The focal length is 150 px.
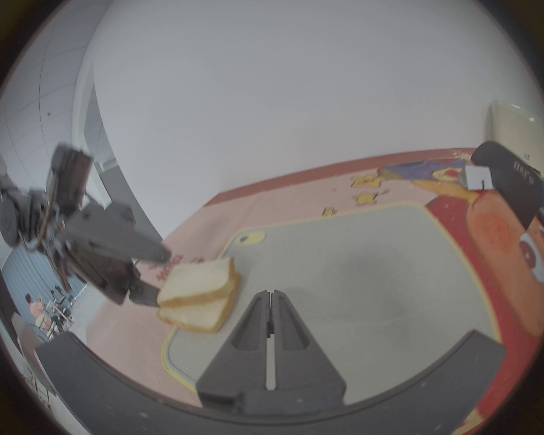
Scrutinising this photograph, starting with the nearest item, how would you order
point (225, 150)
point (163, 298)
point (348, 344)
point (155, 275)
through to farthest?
point (348, 344)
point (163, 298)
point (155, 275)
point (225, 150)

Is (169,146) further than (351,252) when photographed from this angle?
Yes

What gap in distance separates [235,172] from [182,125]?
283 mm

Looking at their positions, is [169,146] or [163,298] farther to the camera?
[169,146]

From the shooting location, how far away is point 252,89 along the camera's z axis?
0.318 meters

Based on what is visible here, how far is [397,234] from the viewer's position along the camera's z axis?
111mm

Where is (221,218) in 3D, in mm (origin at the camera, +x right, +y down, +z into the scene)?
(-108, 2, 309)

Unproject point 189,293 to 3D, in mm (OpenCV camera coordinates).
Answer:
(-63, 59, 97)

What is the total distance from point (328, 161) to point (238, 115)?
0.959ft

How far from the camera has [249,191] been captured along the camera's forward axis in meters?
0.416

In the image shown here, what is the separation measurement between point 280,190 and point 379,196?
20.5cm

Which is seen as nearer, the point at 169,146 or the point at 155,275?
the point at 155,275

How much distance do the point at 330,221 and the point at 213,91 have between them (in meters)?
0.496

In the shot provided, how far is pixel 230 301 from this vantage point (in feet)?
0.355

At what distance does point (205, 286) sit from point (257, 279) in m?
0.049

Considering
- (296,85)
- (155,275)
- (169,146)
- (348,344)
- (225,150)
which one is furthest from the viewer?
(169,146)

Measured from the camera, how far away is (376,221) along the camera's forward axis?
0.137 meters

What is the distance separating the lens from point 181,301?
96 mm

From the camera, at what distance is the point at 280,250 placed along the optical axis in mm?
158

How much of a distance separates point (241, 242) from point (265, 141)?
0.323 metres

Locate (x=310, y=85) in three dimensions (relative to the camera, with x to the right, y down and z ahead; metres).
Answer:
(0.096, -0.323, 0.274)

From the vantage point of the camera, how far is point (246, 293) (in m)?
0.122

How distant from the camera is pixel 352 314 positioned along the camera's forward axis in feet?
0.254
